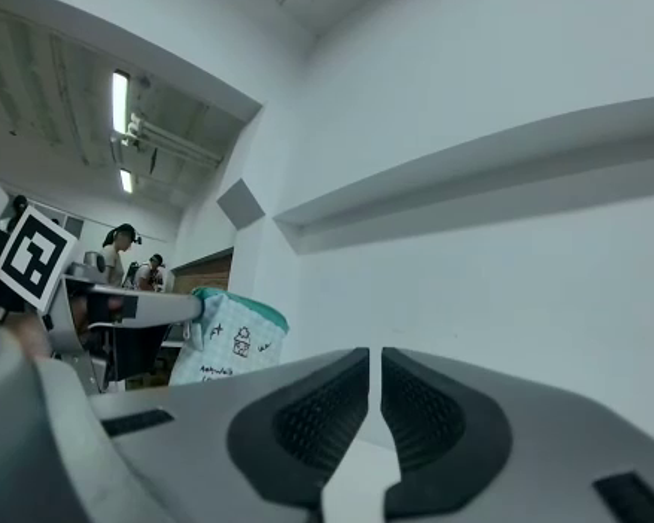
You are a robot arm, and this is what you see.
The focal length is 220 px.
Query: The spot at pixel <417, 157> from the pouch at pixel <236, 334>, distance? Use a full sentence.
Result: Measured point to point, the spot at pixel <417, 157> and the pouch at pixel <236, 334> are 53.4 cm apart.
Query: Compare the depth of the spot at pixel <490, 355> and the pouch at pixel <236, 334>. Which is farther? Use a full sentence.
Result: Looking at the spot at pixel <490, 355> and the pouch at pixel <236, 334>, the one further back is the spot at pixel <490, 355>.
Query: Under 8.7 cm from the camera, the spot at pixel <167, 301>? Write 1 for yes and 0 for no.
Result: 0
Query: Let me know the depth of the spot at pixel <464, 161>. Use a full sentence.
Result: The distance from the camera to the spot at pixel <464, 161> is 46.9 cm.
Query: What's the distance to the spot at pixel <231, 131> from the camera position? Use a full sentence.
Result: The spot at pixel <231, 131> sits 279.1 cm from the camera.
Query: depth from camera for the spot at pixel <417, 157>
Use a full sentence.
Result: The depth of the spot at pixel <417, 157> is 49.4 cm.
